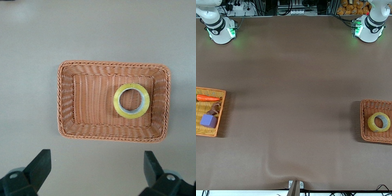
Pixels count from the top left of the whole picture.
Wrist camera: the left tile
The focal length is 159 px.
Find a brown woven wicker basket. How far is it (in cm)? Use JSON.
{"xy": [68, 102], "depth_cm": 52.4}
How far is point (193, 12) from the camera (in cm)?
51.1
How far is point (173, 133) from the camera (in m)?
0.551
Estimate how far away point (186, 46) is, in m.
0.521
